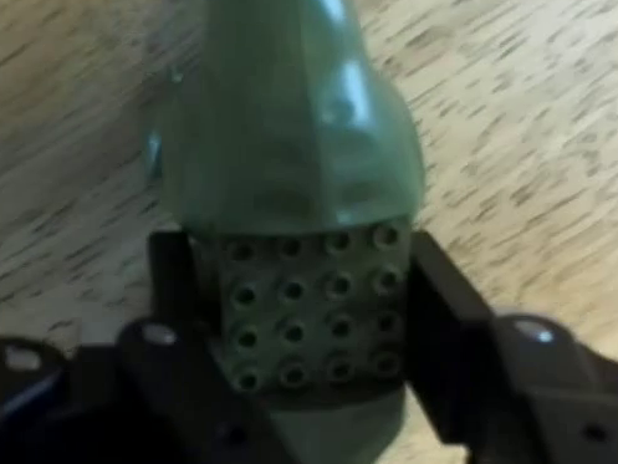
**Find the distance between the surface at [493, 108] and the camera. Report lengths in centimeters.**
21.6

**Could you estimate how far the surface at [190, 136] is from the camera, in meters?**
0.155

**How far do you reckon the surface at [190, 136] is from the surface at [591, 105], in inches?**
4.3

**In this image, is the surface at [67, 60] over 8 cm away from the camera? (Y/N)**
Y.

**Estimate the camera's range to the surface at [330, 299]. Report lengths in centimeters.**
15.7

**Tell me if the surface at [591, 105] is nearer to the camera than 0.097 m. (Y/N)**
N.

